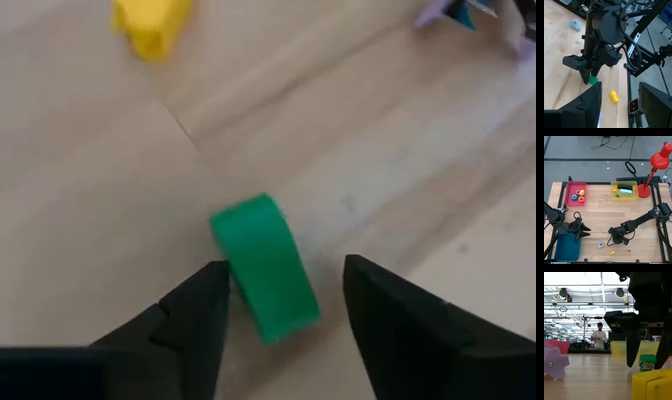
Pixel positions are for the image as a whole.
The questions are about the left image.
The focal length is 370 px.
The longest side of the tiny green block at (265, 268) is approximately 37mm.
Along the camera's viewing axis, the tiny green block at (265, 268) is 95mm out.
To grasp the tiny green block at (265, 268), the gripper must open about 18mm.
